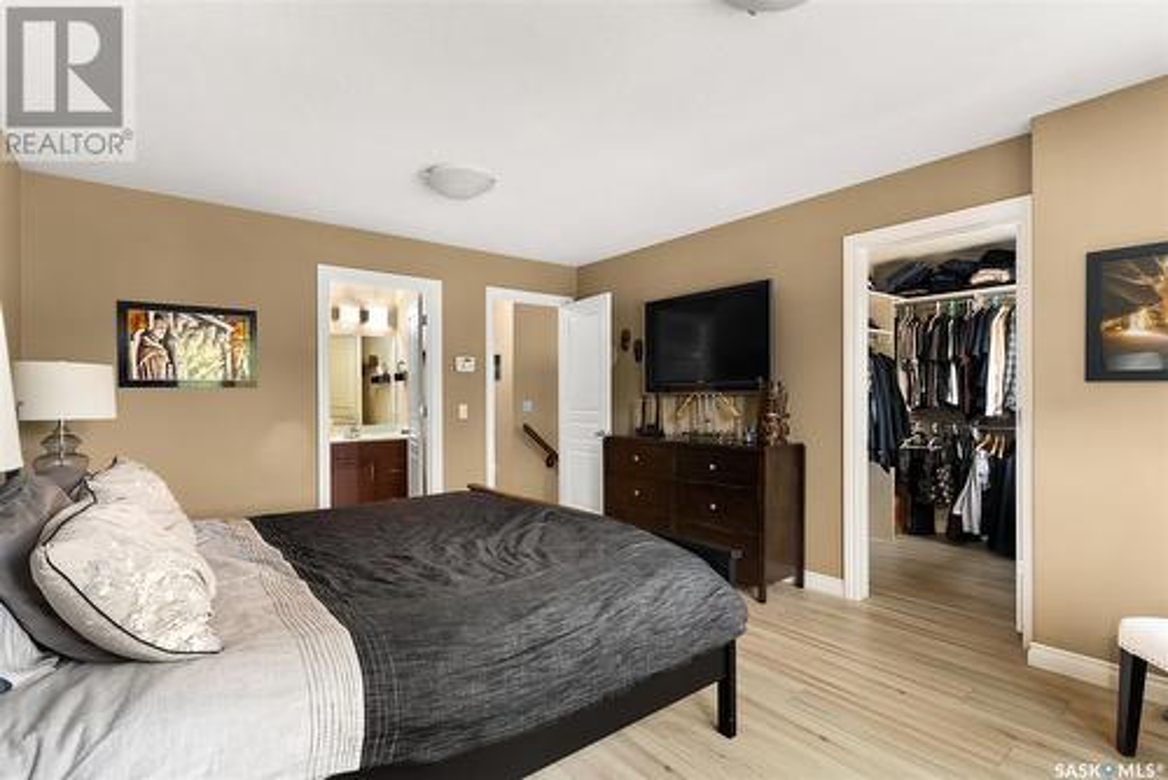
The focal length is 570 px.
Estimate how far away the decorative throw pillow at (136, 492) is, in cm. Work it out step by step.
Opposite edges: (87, 482), (196, 535)
Physical size ≈ 38.4 cm
Apparent size = √((196 - 87)² + (535 - 482)²) = 121 px
Depth = focal length · physical size / apparent size = 570 · 38.4 / 121 = 180.9 cm
